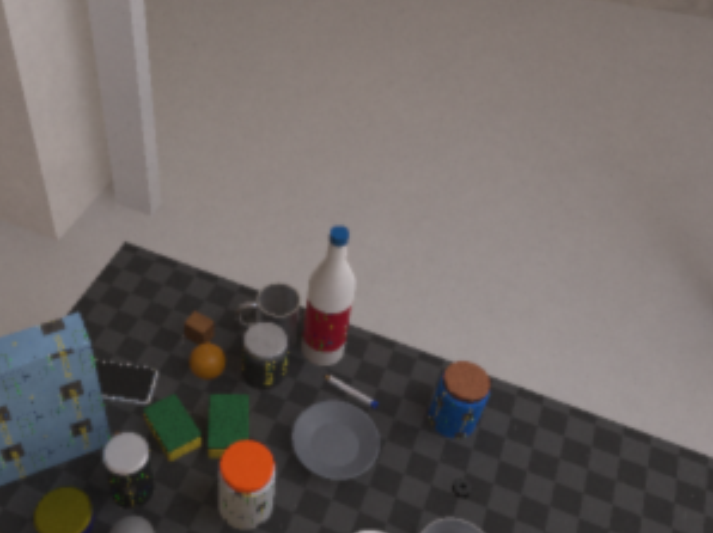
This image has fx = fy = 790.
What's the range from the camera to the sponge near (173,426)? Say it as you would aloud.
four feet
How far is the spot at (312,340) away from the sponge near (173,426)? Say it as you would aloud.
one foot
How far away does the plate near (336,440) sit from the point where this was shot? Say it as you would aloud.
four feet
Q: distance between the plate near (336,440) and the spot at (29,218)? Say it as you would aloud.
five feet
Verify: the spot at (29,218) has smaller depth from the camera than the jar near (264,357).
no
Determine whether the spot at (168,261) is positioned at a distance of less than 2 feet from the camera.
no
How far away does the spot at (312,340) sit from the point where this was shot? Say it as you would aloud.
four feet
In this picture, how far from the camera is the spot at (431,230)? Say it as you would aloud.
nine feet
